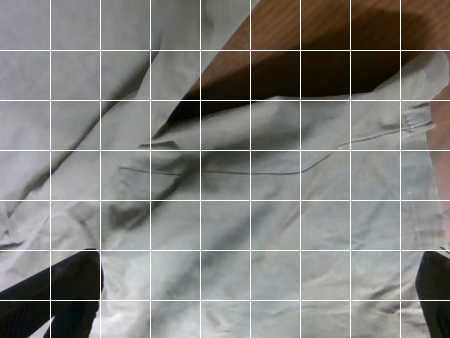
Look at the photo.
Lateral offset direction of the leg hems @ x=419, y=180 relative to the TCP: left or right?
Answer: Aligning the TCP with the leg hems @ x=419, y=180 requires a shift to the right.
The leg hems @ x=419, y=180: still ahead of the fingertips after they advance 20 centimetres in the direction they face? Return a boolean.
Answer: False
